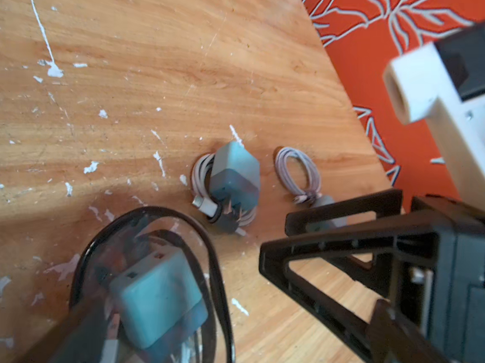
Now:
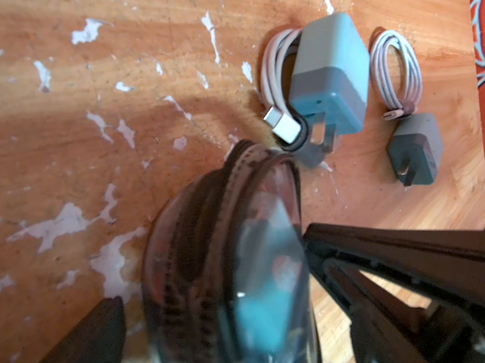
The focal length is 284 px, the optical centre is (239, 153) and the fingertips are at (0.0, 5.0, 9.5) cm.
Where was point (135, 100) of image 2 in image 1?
[115, 199]
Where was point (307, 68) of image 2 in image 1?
[216, 172]
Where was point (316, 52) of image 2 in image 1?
[220, 162]
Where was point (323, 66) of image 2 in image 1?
[223, 169]
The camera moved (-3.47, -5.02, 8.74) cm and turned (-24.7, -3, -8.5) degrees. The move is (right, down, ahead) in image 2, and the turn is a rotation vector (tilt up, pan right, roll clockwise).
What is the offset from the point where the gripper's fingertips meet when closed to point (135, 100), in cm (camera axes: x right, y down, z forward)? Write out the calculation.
Same point in image 1: (115, 199)
Lens distortion: small, but non-square pixels can throw off triangulation
Estimated depth ≈ 10.8 cm
Right of the camera = (x - centre x) · depth / focal length = (135 - 239) · 10.8 / 284 = -4.0 cm
Down from the camera = (y - centre y) · depth / focal length = (100 - 153) · 10.8 / 284 = -2.0 cm
Offset = (right, down, depth) - fingertips = (-4.0, -2.0, 10.8) - (0.0, 5.0, 9.5) = (-4.0, -7.0, 1.3) cm
Is that point where the fingertips would close? no
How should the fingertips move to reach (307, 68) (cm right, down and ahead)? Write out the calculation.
Same point in image 1: (216, 172)
Lens distortion: small
Without the rotation = (216, 172) rotated by (24.7, 3, 8.5) degrees = (237, 42)
Shift in x = 237 - 307 = -70 px
Pixels from centre = 237 - 239 = -2 px
Depth = (focal length · move right - pixels from centre · move ahead) / shift = (284 · (-3.47) - (-2) · 8.74) / (-70) = (-985.48 - (-17.48)) / (-70) = -968 / (-70) = 13.8 cm
Right of the camera ≈ 3.3 cm
Down from the camera ≈ -3.9 cm
Offset = (right, down, depth) - fingertips = (3.3, -3.9, 13.8) - (0.0, 5.0, 9.5) = (3.3, -8.9, 4.3) cm
Is that point where the fingertips would close? no
